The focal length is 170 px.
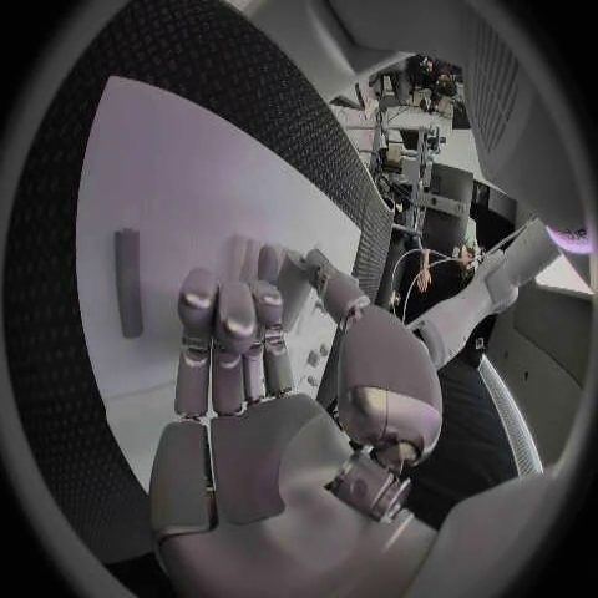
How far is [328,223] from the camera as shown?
0.226 metres

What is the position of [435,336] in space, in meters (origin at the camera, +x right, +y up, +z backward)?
(0.309, -0.071, -0.291)

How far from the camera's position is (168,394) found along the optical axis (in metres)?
0.112

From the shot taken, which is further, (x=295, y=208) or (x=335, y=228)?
(x=335, y=228)

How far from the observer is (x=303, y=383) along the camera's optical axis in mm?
315

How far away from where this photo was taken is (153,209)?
77 millimetres

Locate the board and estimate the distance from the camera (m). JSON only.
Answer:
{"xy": [187, 186], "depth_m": 0.089}

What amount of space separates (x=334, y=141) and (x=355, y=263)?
0.702ft

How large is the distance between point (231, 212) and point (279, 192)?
0.054m

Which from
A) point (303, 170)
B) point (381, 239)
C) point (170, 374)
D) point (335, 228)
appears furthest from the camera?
point (381, 239)

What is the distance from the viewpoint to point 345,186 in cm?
24.1

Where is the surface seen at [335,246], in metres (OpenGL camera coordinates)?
(0.063, 0.065, -0.258)

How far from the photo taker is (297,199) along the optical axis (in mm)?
170

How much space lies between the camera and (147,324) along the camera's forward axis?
0.297ft

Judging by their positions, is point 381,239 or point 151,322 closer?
point 151,322

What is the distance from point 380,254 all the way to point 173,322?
1.901ft

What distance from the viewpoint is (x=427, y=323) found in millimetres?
319

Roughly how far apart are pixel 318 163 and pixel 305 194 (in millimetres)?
42
